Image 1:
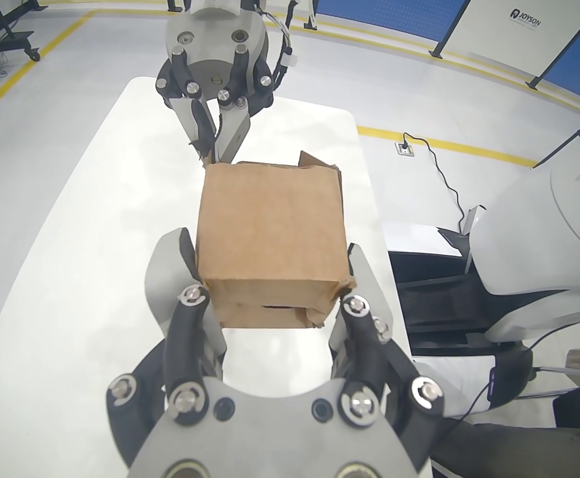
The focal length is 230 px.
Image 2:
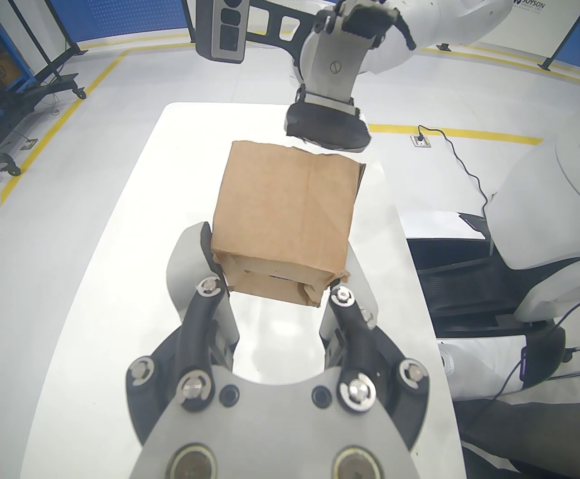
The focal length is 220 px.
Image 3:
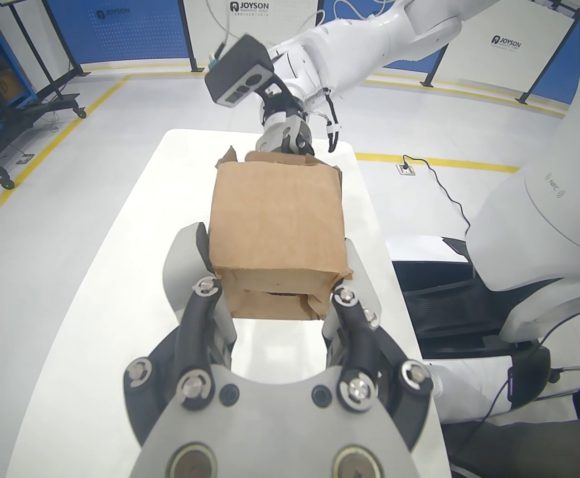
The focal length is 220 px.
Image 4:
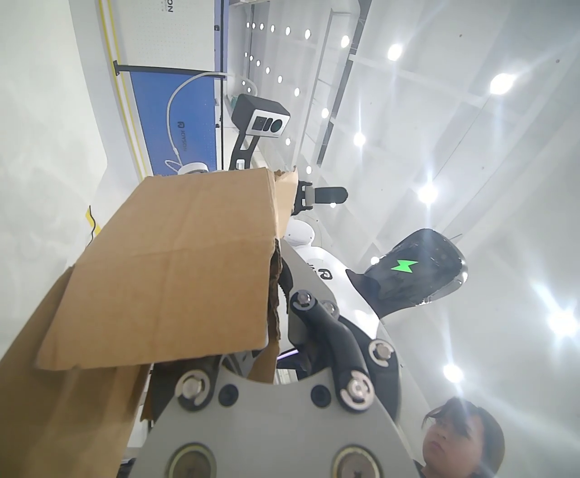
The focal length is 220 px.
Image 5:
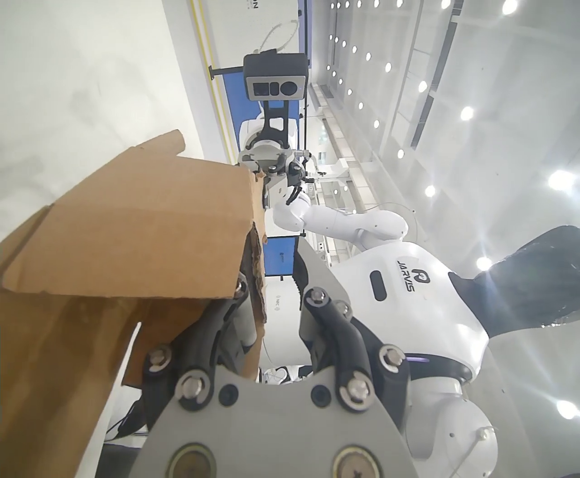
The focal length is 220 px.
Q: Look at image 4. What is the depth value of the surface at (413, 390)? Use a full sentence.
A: Seen from the camera, the surface at (413, 390) lies at a depth of 159.4 inches.
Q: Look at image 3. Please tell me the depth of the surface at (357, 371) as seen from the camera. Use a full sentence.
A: From where the picture was taken, the surface at (357, 371) is about 2.5 inches away.
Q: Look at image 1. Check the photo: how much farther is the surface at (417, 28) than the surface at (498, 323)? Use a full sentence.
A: The additional distance from the camera to the surface at (417, 28), beyond the surface at (498, 323), is 75.1 inches.
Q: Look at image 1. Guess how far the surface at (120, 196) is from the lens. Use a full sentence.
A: The surface at (120, 196) lies at roughly 15.0 inches from the camera.
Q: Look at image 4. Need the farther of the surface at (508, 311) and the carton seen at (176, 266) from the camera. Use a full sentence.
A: Checking the surface at (508, 311) against the carton seen at (176, 266), the farther from the camera turns out to be the surface at (508, 311).
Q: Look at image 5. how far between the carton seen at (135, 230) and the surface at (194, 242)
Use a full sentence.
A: The estimated distance from the surface at (194, 242) to the carton seen at (135, 230) is 0.8 inches.
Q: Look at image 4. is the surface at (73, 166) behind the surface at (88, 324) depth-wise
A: Yep
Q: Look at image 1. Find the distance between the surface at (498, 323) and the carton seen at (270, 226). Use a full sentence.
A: Going straight from the surface at (498, 323) to the carton seen at (270, 226) covers 26.3 inches.
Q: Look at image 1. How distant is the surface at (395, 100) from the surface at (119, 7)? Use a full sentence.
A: The surface at (119, 7) and the surface at (395, 100) are 117.1 inches apart.
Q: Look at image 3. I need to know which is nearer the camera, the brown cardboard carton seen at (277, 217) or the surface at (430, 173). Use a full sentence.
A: Of the brown cardboard carton seen at (277, 217) and the surface at (430, 173), the camera is closer to the brown cardboard carton seen at (277, 217).
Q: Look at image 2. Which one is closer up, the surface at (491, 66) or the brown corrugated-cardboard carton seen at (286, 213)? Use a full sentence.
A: Of the surface at (491, 66) and the brown corrugated-cardboard carton seen at (286, 213), the lower depth value goes to the brown corrugated-cardboard carton seen at (286, 213).
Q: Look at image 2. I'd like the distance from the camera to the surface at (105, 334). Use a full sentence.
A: The camera sees the surface at (105, 334) at a depth of 12.6 inches.
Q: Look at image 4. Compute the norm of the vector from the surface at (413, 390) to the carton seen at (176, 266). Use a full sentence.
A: The surface at (413, 390) and the carton seen at (176, 266) are 221.0 inches apart.
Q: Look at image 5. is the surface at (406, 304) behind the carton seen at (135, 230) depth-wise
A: Yep
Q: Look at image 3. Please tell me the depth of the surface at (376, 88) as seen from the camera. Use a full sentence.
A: The camera sees the surface at (376, 88) at a depth of 98.5 inches.
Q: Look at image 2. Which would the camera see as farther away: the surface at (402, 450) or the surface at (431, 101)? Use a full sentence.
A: Depth comparison of the surface at (402, 450) and the surface at (431, 101): the farther is the surface at (431, 101).
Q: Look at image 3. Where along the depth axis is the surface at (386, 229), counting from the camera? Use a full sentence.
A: The camera sees the surface at (386, 229) at a depth of 51.5 inches.
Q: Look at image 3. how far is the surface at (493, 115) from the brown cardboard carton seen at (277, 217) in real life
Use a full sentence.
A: The brown cardboard carton seen at (277, 217) and the surface at (493, 115) sit about 140.4 inches from each other.
